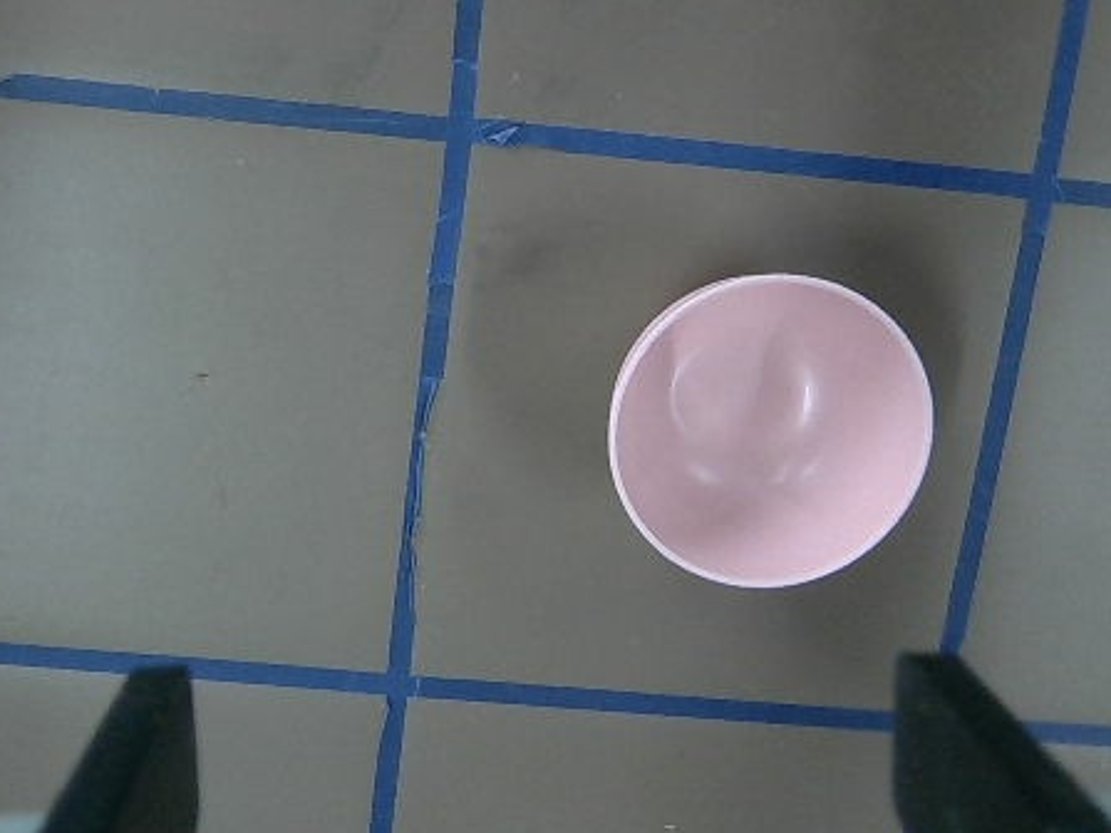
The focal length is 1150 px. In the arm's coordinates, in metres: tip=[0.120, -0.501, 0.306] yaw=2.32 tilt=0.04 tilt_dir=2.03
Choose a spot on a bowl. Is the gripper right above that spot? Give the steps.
Bowl: pixel (774, 397)
Spot straight below the gripper: (458, 327)
Gap right in the picture ≈ 0.129 m
Gap up in the picture ≈ -0.033 m
Picture right, in the arm's axes = (cos(yaw), sin(yaw)) = (cos(2.32), sin(2.32)) = (-0.681, 0.732)
Picture up, in the arm's axes = (-sin(yaw), cos(yaw)) = (-0.732, -0.681)
Move = gap right × picture right + gap up × picture up = 0.129 × (-0.681, 0.732) + (-0.033) × (-0.732, -0.681) = (-0.064, 0.117) m
New position = tip + move = (0.120, -0.501) + (-0.064, 0.117) = (0.056, -0.384) m
Length of the move = √((-0.064)² + 0.117²) = 0.133 m
Lined up (within 0.02 m)? 0.133 ≥ 0.02, so no
